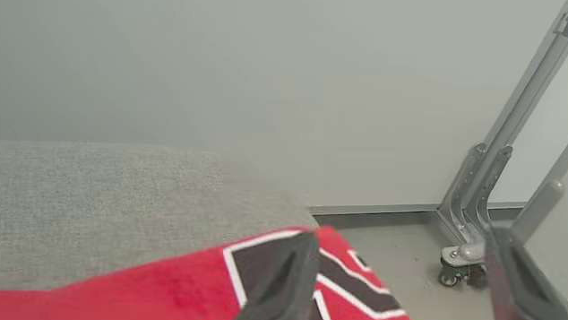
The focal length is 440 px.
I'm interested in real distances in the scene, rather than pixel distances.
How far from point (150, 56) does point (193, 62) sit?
47 mm

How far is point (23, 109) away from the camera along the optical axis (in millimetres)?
557

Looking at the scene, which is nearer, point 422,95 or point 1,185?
point 1,185

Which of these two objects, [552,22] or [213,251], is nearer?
[213,251]

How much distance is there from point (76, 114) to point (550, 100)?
2.435ft

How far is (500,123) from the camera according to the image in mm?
790

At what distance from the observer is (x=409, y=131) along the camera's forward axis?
74.5cm

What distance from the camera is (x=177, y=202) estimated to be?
12.40 inches

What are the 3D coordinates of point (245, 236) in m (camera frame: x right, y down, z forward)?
(-0.023, 0.049, 0.301)

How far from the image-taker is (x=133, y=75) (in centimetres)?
56.4

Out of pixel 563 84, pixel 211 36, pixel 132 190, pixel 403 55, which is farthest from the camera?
pixel 563 84

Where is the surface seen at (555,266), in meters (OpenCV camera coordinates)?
(0.487, 0.196, 0.723)

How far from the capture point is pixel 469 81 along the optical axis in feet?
2.327

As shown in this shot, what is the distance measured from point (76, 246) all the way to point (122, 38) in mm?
332

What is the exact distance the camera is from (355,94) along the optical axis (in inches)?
26.32

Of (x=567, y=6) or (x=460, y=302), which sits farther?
(x=460, y=302)

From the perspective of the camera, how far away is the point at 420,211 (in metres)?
0.949

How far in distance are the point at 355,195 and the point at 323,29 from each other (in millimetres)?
336

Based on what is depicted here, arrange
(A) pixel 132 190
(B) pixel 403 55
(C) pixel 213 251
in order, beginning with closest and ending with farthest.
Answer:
(C) pixel 213 251, (A) pixel 132 190, (B) pixel 403 55

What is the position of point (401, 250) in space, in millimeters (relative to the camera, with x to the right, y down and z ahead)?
(227, 179, 850)

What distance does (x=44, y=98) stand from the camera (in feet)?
1.822

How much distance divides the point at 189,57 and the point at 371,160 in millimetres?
348

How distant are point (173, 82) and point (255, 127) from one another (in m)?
0.127
